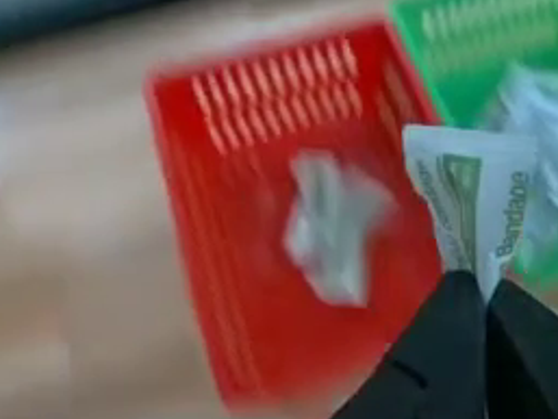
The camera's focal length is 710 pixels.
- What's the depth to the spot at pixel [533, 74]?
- That's 13.7 in.
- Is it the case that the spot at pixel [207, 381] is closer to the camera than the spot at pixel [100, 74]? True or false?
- true
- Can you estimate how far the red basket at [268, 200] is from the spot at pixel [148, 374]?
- Estimated: 3.7 in.
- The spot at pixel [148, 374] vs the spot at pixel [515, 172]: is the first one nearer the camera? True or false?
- false
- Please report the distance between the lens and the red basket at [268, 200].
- The red basket at [268, 200] sits about 13.6 in away.
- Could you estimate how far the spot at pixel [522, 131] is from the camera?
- Looks like 12.7 in.
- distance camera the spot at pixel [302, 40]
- It's 12.7 in away.
